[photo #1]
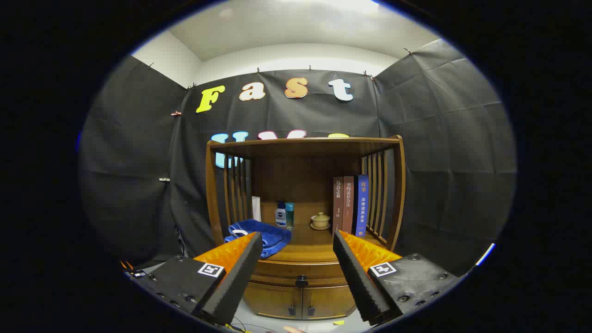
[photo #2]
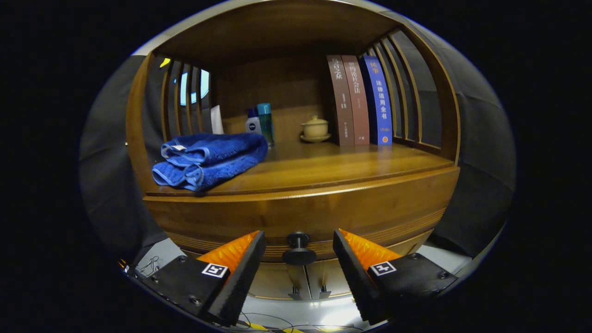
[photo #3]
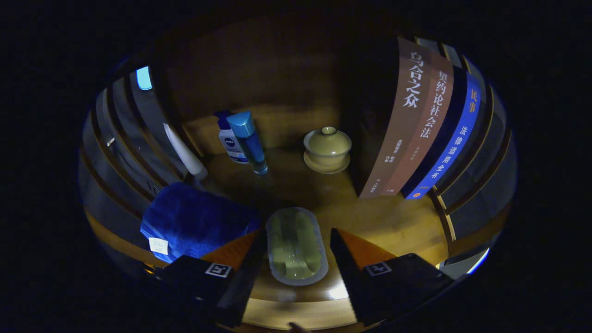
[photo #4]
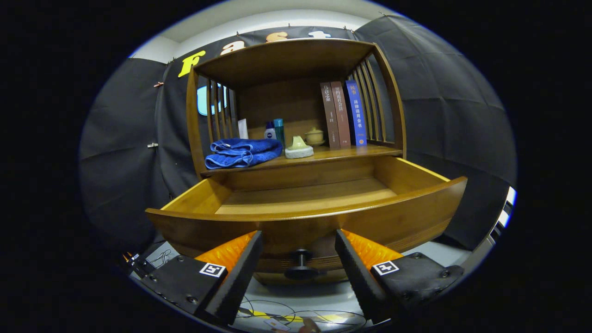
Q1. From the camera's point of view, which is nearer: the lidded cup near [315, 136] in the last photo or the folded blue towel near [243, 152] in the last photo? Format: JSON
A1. {"answer": "folded blue towel"}

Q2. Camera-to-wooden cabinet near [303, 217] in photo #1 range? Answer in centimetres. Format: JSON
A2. {"answer_cm": 71.1}

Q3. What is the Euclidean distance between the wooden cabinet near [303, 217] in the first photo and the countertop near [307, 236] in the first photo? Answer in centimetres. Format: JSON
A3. {"answer_cm": 15.9}

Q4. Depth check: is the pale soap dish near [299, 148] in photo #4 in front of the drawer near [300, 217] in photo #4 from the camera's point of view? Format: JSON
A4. {"answer": false}

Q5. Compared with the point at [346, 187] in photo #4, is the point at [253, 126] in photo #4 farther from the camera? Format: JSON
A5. {"answer": true}

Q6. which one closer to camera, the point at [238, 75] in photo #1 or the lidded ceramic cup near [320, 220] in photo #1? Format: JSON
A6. {"answer": "lidded ceramic cup near [320, 220] in photo #1"}

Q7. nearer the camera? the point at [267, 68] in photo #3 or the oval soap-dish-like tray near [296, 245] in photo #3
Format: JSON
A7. {"answer": "oval soap-dish-like tray near [296, 245] in photo #3"}

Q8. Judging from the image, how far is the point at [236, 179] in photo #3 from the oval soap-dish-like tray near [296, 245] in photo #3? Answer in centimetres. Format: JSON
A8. {"answer_cm": 19.7}

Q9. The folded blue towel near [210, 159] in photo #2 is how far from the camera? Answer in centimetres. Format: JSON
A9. {"answer_cm": 17.9}

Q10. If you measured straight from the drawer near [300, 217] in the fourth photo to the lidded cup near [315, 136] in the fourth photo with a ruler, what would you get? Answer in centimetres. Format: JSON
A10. {"answer_cm": 46.8}

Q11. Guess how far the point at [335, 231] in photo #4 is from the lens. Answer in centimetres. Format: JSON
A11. {"answer_cm": 14.0}

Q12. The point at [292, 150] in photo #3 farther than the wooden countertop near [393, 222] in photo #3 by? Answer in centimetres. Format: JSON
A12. {"answer_cm": 13.5}

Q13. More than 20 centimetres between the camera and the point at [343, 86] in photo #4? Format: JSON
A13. {"answer": true}

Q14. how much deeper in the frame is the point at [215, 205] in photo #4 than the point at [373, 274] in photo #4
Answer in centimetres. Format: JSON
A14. {"answer_cm": 31.1}

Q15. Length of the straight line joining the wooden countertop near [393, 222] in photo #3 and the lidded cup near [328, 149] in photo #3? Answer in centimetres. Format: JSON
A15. {"answer_cm": 17.2}

